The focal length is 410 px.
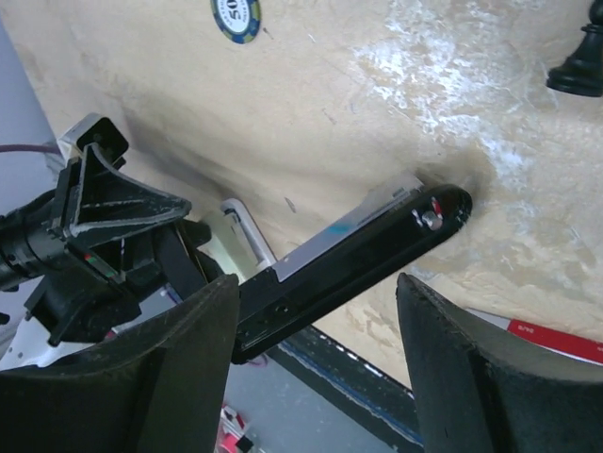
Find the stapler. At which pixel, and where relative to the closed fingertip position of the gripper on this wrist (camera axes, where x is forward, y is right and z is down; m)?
[355, 249], offset (0.060, 0.023, -0.016)

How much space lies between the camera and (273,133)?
289 mm

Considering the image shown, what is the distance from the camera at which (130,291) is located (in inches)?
18.05

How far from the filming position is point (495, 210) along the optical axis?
20.9cm

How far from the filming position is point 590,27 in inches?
5.40

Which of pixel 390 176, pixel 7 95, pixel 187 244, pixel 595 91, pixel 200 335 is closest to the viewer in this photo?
pixel 200 335

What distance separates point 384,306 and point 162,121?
10.01 inches

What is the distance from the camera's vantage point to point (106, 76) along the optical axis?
1.302ft

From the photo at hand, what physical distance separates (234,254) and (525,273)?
228 millimetres

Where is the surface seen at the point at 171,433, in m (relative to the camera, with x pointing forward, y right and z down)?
(0.082, -0.026, 0.042)

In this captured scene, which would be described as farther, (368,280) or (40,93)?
(40,93)

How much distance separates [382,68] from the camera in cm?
20.8

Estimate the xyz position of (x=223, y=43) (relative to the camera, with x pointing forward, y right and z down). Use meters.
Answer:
(0.272, -0.051, -0.120)

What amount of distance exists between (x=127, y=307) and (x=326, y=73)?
0.353 m

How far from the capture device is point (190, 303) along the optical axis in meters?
0.112

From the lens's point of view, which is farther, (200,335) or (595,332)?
(595,332)

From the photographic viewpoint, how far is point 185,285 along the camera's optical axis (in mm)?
286

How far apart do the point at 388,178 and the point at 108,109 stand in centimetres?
33.1
